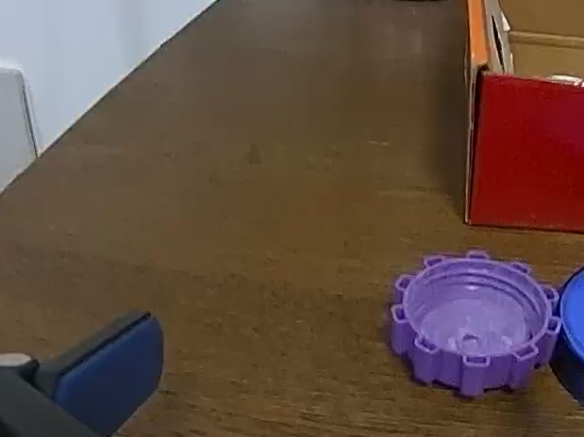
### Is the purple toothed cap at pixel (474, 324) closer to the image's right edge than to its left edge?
yes

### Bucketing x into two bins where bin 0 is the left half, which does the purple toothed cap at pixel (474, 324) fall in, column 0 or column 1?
column 1

